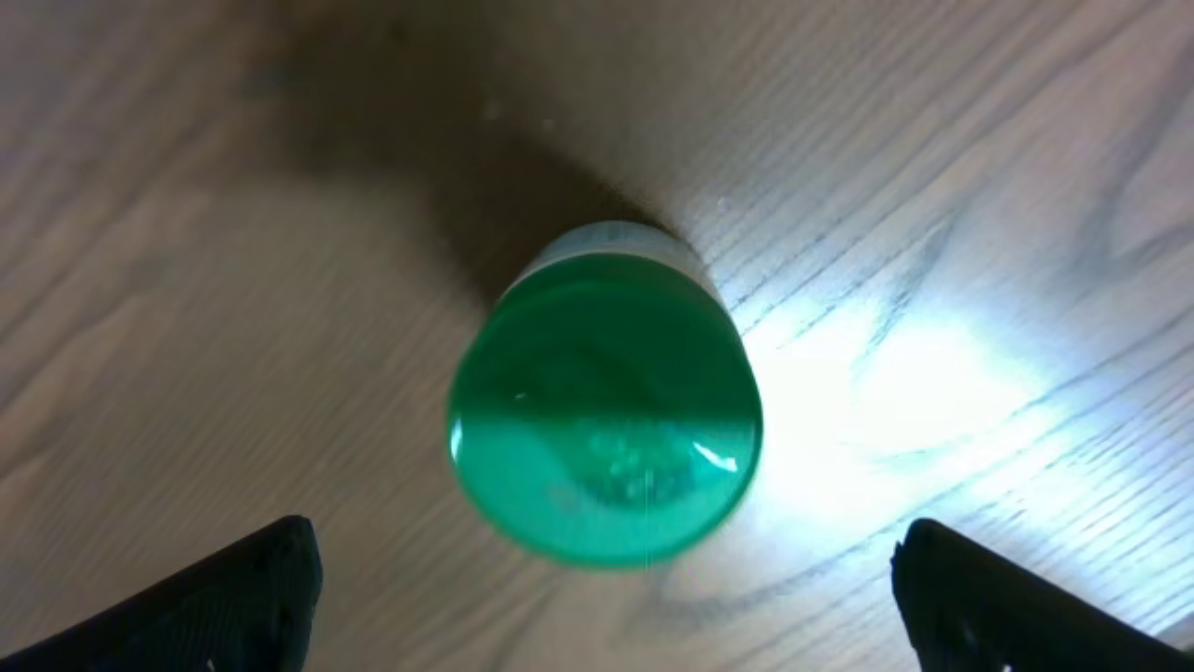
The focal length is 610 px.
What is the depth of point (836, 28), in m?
0.173
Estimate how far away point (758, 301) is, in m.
0.198
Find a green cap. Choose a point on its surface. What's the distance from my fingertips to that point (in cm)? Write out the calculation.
Where the fingertips would meet: pixel (594, 551), depth ≈ 9.5 cm
Green cap: pixel (607, 439), depth ≈ 12.1 cm
Forward = object depth − fingertip depth = 12.1 − 9.5 = 2.6 cm
Right of the fingertips ≈ 0.2 cm
Down from the fingertips ≈ -1.3 cm
Straight-line distance = √(forward² + right² + down²) = √(2.6² + 0.2² + (-1.3)²) = 2.9 cm
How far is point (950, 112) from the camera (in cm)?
17.8
